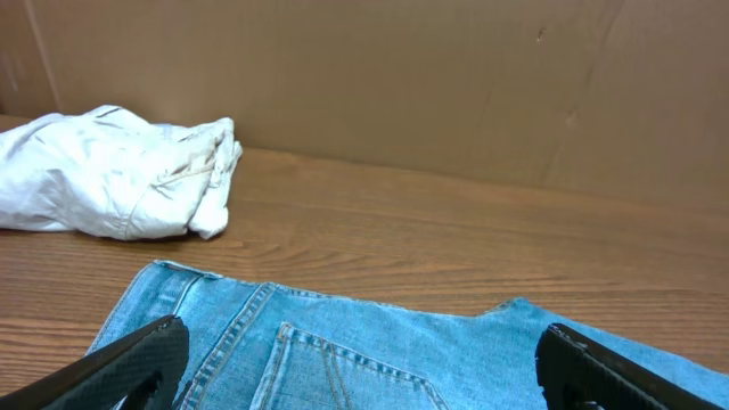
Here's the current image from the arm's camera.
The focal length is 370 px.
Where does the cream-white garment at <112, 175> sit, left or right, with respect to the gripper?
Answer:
Left
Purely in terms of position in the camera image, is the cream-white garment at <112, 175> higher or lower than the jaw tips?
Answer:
Higher
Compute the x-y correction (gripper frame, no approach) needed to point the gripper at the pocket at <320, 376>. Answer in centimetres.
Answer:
3.2 cm to the left; 14.5 cm down
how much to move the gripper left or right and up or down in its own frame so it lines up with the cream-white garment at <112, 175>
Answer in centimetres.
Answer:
25.1 cm to the left; 6.0 cm down
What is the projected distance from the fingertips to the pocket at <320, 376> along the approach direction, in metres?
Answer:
0.106 m
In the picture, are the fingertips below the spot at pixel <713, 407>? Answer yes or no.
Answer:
No
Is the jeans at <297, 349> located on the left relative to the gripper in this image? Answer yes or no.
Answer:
Yes
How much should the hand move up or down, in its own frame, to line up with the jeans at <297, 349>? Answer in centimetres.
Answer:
14.2 cm down
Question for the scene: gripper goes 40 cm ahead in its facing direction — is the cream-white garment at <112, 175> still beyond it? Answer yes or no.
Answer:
No
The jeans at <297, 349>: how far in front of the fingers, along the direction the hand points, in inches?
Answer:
5.0 in
